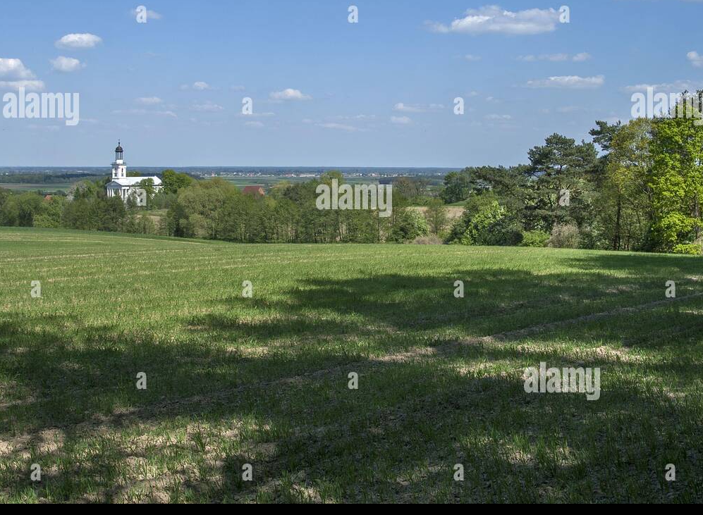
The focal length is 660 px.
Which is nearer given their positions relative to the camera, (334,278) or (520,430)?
(520,430)

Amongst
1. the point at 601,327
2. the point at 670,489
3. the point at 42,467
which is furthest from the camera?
the point at 601,327

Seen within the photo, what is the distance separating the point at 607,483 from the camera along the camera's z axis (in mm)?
6103

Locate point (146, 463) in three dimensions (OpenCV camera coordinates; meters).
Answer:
(-2.18, 2.19, 7.10)

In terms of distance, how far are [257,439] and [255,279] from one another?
57.3 ft

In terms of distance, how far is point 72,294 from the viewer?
21.0 metres

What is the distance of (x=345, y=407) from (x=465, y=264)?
73.5 ft

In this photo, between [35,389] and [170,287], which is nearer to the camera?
[35,389]

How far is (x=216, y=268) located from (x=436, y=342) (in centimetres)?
1809

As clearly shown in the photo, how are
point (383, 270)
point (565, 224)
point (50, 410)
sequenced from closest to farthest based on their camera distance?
point (50, 410)
point (383, 270)
point (565, 224)

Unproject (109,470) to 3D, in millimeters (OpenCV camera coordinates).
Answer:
(-2512, 2209, 6944)

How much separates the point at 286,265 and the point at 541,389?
2195cm

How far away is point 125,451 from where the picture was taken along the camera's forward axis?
7.51m

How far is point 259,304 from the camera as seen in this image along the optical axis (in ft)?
61.9

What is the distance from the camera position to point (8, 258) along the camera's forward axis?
35.7 m

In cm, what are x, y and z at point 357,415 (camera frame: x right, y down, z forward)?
(8, 204, 859)

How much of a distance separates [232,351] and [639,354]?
753 centimetres

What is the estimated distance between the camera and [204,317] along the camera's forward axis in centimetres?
1665

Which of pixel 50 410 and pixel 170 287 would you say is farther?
pixel 170 287

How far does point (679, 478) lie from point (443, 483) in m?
2.15

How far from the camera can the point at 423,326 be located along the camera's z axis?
614 inches

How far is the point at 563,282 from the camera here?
2370cm

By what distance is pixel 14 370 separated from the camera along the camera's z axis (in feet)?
37.8
